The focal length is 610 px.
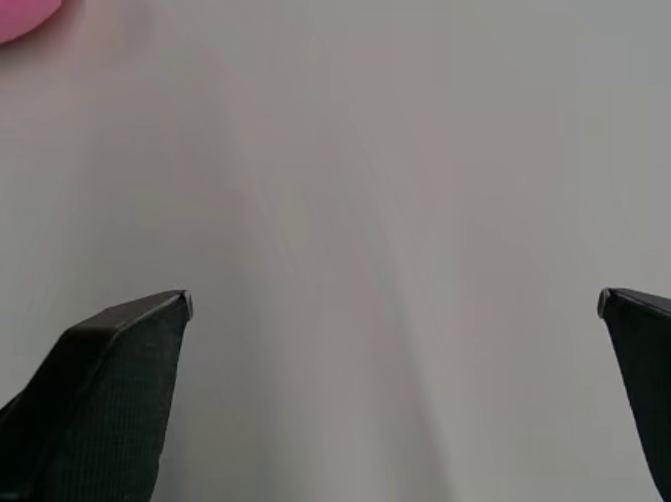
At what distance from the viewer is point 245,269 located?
0.197 metres

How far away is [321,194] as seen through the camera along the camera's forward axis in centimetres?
21.2

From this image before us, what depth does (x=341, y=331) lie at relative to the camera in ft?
0.615

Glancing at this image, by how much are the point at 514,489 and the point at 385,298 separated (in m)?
0.067

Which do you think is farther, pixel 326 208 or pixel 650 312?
pixel 326 208

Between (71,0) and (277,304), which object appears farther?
(71,0)

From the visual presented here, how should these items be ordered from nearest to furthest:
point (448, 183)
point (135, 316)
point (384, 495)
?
point (135, 316), point (384, 495), point (448, 183)

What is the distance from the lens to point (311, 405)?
17.6 centimetres

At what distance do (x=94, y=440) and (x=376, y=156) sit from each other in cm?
17.0

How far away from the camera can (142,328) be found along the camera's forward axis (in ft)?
0.268

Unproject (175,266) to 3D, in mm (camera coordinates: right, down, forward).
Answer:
(-52, 5, 196)

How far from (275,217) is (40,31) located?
13.0 centimetres

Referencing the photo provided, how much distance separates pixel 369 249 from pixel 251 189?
1.84 inches

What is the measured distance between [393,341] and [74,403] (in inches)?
5.17

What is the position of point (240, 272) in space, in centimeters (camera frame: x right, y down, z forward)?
(-3.0, 0.7, 19.7)

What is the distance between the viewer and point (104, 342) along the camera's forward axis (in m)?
0.072

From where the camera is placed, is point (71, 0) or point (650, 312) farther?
point (71, 0)

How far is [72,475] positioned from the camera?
0.199ft

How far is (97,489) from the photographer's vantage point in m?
0.065

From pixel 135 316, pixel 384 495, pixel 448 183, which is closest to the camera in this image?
pixel 135 316

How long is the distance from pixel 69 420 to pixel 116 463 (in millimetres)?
12

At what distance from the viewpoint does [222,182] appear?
0.213m

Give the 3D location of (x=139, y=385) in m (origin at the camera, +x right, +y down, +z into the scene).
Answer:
(-0.025, 0.018, 0.079)
